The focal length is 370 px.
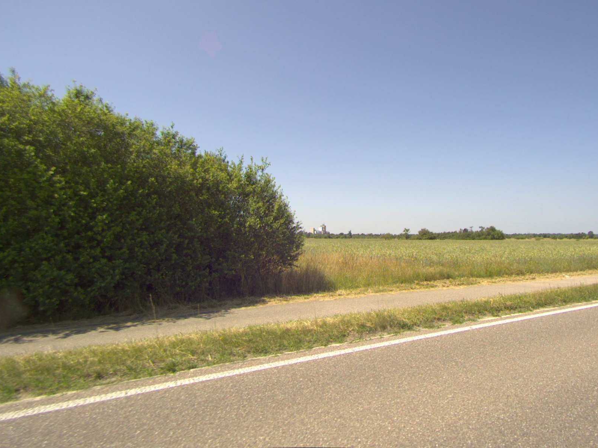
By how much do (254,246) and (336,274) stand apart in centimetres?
335

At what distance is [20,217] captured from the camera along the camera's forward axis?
7950mm

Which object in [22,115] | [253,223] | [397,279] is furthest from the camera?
[397,279]

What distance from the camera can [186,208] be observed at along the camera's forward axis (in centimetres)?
1062

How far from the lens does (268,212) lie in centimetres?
1218

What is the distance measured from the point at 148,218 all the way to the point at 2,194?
284 centimetres

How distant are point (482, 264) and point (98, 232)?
1595cm

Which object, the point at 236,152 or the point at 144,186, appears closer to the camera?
the point at 144,186

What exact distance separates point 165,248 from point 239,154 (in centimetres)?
413

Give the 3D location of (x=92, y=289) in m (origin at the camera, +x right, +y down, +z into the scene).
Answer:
(-4.74, 1.45, 8.64)

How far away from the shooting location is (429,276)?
1513 centimetres

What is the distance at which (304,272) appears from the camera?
491 inches

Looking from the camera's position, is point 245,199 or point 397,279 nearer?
point 245,199

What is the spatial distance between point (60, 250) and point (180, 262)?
2.78 meters

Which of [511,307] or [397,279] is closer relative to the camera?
[511,307]

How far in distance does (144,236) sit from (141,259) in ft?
1.86

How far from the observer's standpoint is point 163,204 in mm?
10261

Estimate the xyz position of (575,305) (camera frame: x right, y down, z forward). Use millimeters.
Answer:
(5383, 1528, 6982)

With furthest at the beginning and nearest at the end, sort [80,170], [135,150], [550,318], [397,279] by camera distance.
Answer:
1. [397,279]
2. [135,150]
3. [80,170]
4. [550,318]

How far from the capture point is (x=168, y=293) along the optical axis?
1004 cm

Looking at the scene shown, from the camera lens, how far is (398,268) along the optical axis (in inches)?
580

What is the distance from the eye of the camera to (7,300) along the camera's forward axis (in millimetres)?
7825

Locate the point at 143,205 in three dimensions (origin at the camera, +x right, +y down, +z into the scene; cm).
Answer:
(-388, -45, 933)
